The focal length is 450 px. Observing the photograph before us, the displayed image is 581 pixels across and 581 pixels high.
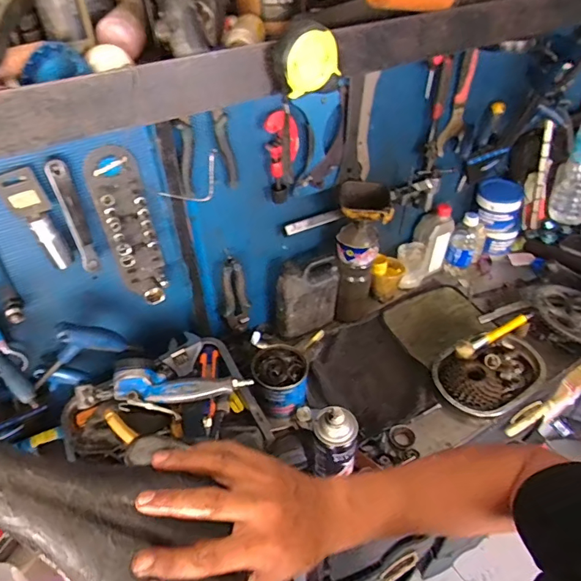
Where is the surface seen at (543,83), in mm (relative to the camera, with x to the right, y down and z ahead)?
(486, -398, 871)

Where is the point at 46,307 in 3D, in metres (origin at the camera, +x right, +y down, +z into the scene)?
(-0.368, 0.025, 0.682)

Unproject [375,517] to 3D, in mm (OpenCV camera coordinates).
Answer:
(74, 198, 396)

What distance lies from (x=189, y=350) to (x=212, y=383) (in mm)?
101

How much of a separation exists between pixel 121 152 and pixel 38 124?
0.864 feet

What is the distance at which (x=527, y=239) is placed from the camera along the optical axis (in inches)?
46.71

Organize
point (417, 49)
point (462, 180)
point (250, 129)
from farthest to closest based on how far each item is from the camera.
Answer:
1. point (462, 180)
2. point (250, 129)
3. point (417, 49)

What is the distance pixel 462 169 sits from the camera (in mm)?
1033

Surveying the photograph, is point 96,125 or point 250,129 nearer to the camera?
point 96,125

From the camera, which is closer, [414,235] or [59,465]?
[59,465]

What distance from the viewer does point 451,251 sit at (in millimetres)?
1098

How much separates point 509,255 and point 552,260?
0.101 m

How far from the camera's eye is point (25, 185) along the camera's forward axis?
0.568 metres

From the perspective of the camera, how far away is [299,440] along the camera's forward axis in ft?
2.272

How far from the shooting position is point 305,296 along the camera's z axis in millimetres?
903

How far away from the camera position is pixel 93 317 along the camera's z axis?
738 millimetres

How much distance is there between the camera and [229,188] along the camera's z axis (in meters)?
0.738

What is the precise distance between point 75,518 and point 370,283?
763 mm

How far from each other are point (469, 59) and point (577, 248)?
571 mm

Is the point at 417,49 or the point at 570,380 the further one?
the point at 570,380

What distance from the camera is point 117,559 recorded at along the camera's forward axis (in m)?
0.313

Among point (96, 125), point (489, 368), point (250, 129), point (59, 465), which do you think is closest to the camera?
point (59, 465)

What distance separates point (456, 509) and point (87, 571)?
1.015ft
